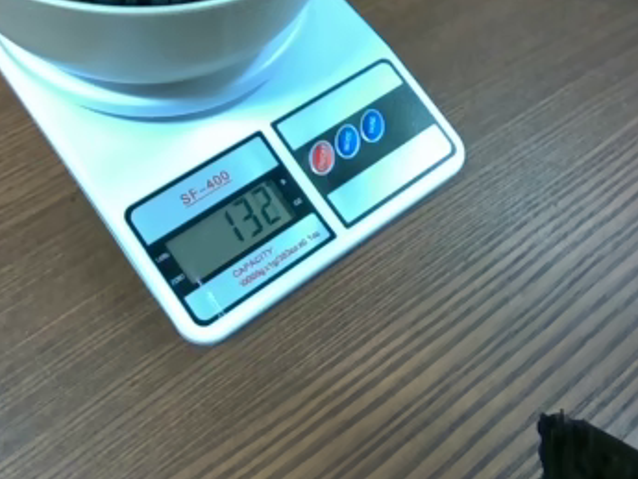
**my fingertips and the bowl @ column 152, row 43: how far apart? Roughly is fine.**
134 millimeters

**Estimate how much forward motion is left before the fingertips draw level with the small white square scale @ column 337, row 37. Roughly is fine.**
217 millimeters

**Do I correct left or right to get aligned with the small white square scale @ column 337, row 37?**
right

